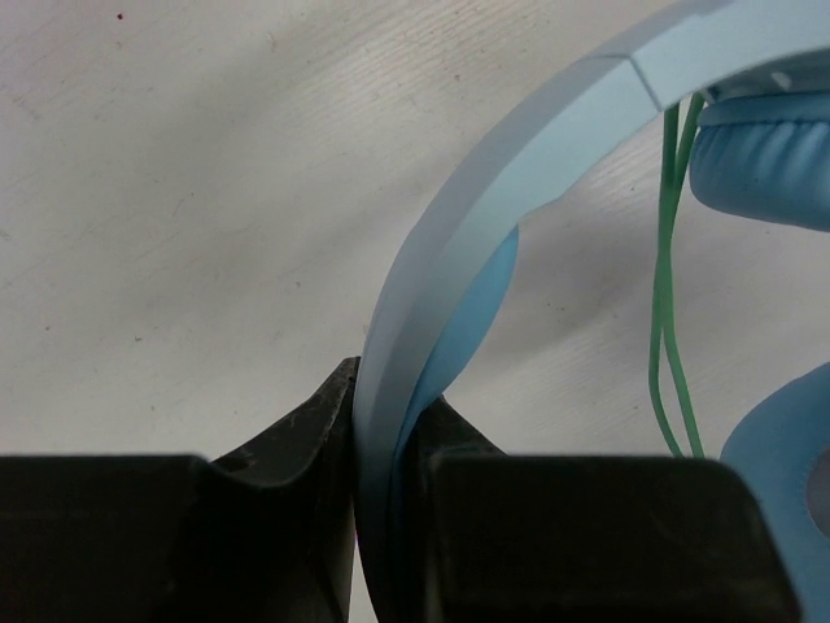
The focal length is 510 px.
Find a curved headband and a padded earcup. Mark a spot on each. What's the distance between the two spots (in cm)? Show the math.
Curved headband: pixel (698, 44), depth ≈ 7.1 cm
Padded earcup: pixel (759, 165), depth ≈ 9.7 cm
Gap across the image ≈ 2.9 cm
Depth gap = 9.7 - 7.1 = 2.6 cm
Distance = √(gap across the image² + depth gap²) = √(2.9² + 2.6²) = 3.9 cm
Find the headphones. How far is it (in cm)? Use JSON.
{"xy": [754, 55], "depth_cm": 7.1}
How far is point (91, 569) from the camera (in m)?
0.030
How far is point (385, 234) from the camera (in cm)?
27.1
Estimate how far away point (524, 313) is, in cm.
29.3
